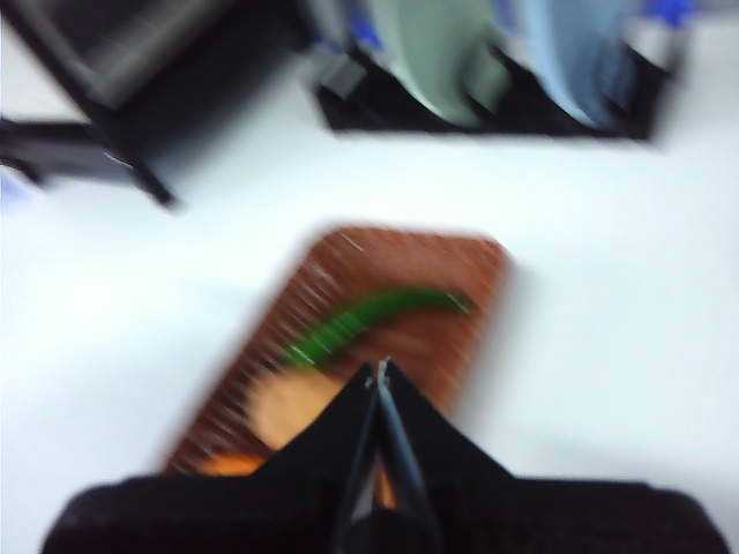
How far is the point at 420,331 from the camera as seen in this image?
0.44 meters

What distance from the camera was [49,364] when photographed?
1.926ft

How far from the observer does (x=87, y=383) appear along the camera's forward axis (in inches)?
21.57

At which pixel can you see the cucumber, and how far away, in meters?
(370,317), 0.434 meters

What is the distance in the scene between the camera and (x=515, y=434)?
378 millimetres

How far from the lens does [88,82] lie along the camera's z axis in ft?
1.98

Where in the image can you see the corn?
(232,465)

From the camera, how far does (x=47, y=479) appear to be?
485mm

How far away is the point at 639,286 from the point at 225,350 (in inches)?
14.90

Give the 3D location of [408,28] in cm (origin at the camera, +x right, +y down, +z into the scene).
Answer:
(3.1, -25.7, 54.3)

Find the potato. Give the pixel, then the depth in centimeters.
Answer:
[290, 409], 36.1 centimeters

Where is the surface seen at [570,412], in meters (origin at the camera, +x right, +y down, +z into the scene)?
(0.138, 0.099, 0.377)

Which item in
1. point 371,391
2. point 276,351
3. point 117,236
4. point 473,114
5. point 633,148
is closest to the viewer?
point 371,391

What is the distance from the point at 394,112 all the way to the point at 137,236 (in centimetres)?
37.2

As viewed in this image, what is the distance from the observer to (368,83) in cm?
67.8

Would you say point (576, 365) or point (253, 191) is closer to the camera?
point (576, 365)

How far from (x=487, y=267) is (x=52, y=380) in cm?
48.5

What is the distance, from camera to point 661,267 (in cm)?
42.7

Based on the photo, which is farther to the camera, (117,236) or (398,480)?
(117,236)

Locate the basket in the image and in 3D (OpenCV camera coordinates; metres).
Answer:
(348, 335), at (-0.025, 0.050, 0.430)

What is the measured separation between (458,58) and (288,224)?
276 millimetres
